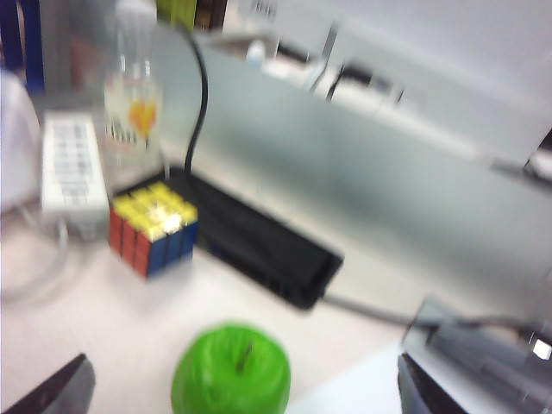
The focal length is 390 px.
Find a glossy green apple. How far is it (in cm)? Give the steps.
Location: (232, 369)
Edges: (176, 367), (290, 367)
Span in pixels = 290 - 176 = 114 px
Real span ≈ 7.5 cm
Distance = focal length * real span / span in pixels = 390 * 7.5 / 114 = 25.7 cm
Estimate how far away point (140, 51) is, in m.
0.42
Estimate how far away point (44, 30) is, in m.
0.54
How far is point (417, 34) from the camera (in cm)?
50.3
